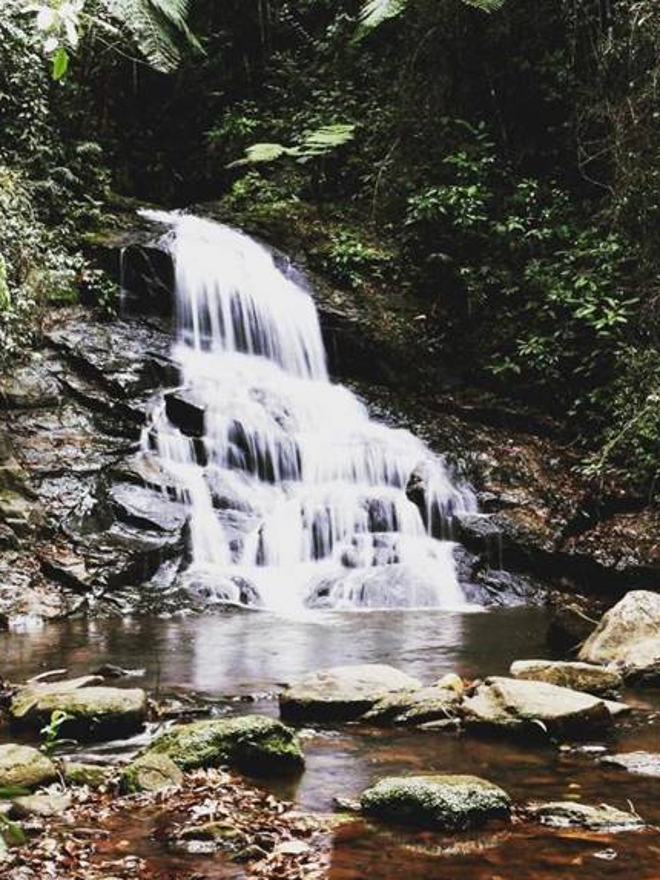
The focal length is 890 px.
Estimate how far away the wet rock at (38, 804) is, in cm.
381.6
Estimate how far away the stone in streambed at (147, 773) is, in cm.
413.3
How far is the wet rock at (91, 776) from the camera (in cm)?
423.8
